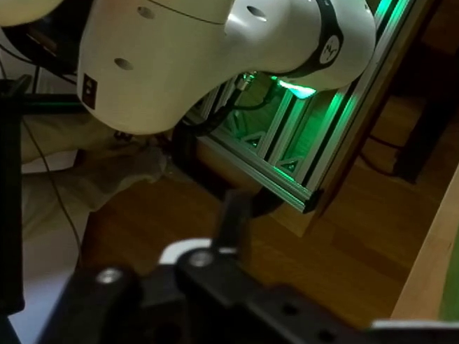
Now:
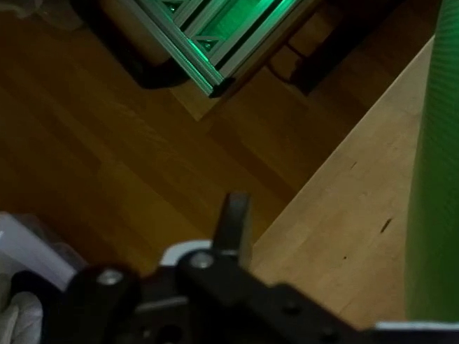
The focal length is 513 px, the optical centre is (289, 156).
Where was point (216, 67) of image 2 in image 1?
[303, 184]
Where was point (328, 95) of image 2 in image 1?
[436, 177]
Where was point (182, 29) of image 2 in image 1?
[266, 159]
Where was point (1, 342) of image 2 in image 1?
out of view
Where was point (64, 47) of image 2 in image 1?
[190, 197]
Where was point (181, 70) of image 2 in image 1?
[274, 196]
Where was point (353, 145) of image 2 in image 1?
[444, 224]
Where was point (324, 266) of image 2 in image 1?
out of view
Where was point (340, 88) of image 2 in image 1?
[446, 167]
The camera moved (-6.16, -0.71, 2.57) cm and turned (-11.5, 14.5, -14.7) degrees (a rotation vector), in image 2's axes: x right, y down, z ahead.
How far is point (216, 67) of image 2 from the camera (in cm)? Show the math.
Same point in image 1: (303, 184)
Lens distortion: small
With the camera's turn undone = (303, 184) rotated by (11.5, -14.5, 14.7) degrees = (177, 66)
Parallax in x = 177 - 216 = -39 px
Pixels from centre = 177 - 289 = -112 px
Depth = (focal length · move right - pixels from centre · move ahead) / parallax = (513 · (-6.16) - (-112) · 2.57) / (-39) = (-3160.08 - (-287.84)) / (-39) = -2872.24 / (-39) = 73.6 cm
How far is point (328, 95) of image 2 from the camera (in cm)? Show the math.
Same point in image 1: (436, 177)
Lens distortion: small
With the camera's turn undone = (436, 177) rotated by (11.5, -14.5, 14.7) degrees = (307, 94)
Parallax in x = 307 - 328 = -21 px
Pixels from centre = 307 - 289 = 18 px
Depth = (focal length · move right - pixels from centre · move ahead) / parallax = (513 · (-6.16) - 18 · 2.57) / (-21) = (-3160.08 - 46.26) / (-21) = -3206.34 / (-21) = 152.7 cm
